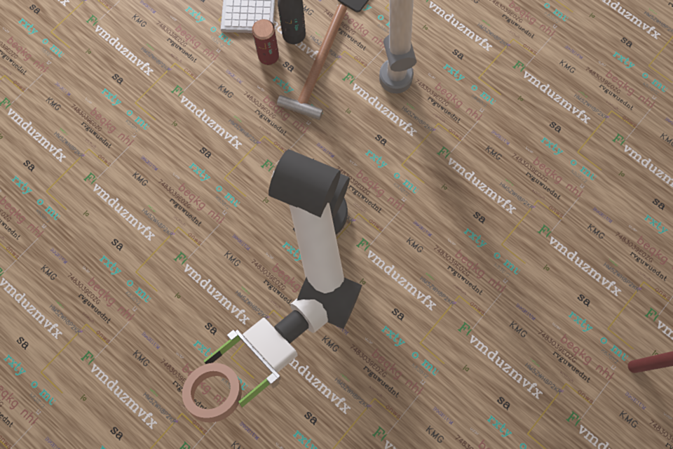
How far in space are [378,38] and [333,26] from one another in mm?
119

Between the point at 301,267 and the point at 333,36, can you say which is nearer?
the point at 301,267

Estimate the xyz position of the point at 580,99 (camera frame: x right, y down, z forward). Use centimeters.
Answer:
(59.6, -30.5, 181.0)

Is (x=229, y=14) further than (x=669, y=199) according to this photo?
Yes

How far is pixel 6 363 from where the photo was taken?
165.2cm

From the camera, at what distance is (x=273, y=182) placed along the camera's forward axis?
134.9 cm

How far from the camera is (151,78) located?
1834mm

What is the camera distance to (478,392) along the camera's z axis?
5.342 feet

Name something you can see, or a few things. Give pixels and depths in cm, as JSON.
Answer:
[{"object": "hammer", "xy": [315, 71], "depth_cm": 180.7}, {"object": "can", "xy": [266, 41], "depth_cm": 172.6}]

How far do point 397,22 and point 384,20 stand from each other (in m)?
0.358

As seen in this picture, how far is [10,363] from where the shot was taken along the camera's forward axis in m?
1.652

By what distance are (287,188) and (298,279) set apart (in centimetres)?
40.1

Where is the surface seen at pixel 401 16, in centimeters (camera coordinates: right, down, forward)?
(13.1, -42.1, 150.1)

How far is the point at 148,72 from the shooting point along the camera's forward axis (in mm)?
1838

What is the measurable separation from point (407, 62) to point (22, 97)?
37.17 inches

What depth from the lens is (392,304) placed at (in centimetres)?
168.1

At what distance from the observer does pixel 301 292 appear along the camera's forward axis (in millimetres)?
1450
